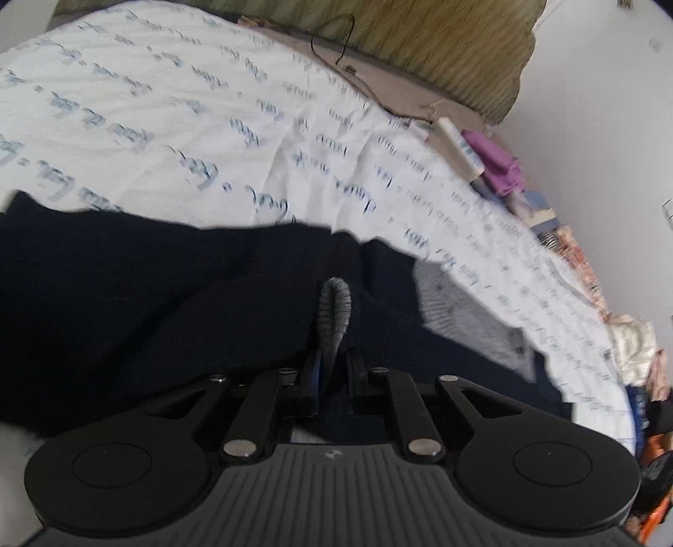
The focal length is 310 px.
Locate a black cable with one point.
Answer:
(340, 50)

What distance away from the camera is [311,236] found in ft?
0.660

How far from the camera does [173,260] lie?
0.139 metres

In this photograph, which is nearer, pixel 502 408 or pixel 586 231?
pixel 502 408

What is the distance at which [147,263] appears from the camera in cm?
13.1

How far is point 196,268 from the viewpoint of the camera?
143mm

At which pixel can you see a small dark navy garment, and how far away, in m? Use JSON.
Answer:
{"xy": [147, 302], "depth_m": 0.120}

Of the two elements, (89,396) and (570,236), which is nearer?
(89,396)

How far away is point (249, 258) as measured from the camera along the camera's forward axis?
6.45 inches

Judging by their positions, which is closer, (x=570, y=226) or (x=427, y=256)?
(x=427, y=256)

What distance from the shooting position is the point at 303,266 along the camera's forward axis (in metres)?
0.178

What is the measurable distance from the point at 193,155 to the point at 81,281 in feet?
0.407

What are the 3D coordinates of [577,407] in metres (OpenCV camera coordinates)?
(0.390, 0.203, 0.358)

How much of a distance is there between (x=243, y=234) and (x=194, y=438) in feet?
0.434

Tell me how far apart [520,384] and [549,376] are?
0.123m

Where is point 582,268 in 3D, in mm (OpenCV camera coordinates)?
(952, -46, 925)

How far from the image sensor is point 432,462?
0.182 ft

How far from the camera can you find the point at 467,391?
8.6 centimetres

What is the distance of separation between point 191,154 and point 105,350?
15.2 cm
